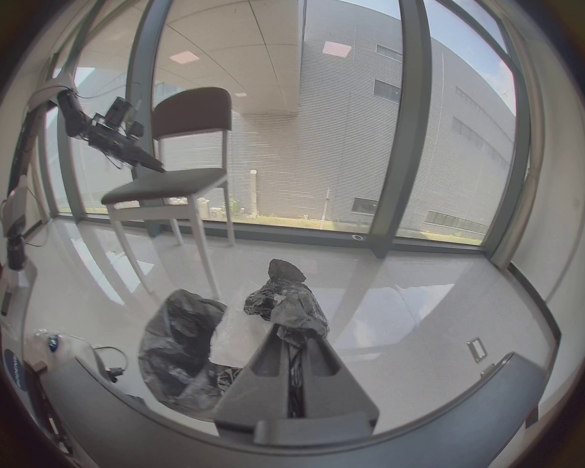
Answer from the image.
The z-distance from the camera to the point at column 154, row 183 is 36 centimetres.
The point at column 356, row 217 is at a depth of 94 centimetres.
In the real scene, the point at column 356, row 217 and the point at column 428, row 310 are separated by 65 centimetres, point to point.
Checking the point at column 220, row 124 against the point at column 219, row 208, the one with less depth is the point at column 220, row 124.
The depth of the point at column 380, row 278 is 72 centimetres.
